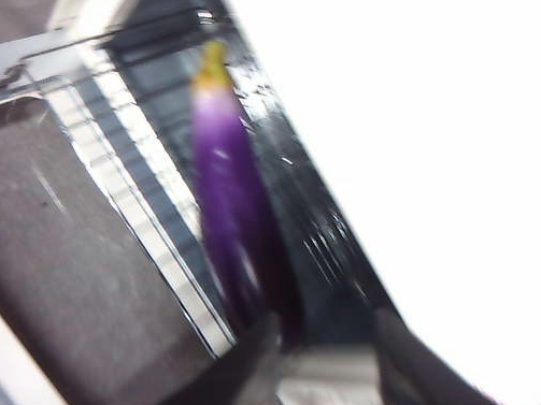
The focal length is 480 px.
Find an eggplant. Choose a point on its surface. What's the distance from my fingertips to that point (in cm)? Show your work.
Where the fingertips would meet: at (329, 327), depth ≈ 12.3 cm
Eggplant: at (254, 276), depth ≈ 30.3 cm
Ahead = object depth − fingertip depth = 30.3 − 12.3 = 18.0 cm
Right of the fingertips ≈ -4.6 cm
Down from the fingertips ≈ 1.1 cm
Distance = √(ahead² + right² + down²) = √(18.0² + (-4.6)² + 1.1²) = 18.6 cm
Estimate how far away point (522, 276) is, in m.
0.314
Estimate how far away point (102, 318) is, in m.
0.337
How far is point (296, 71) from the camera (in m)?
0.223
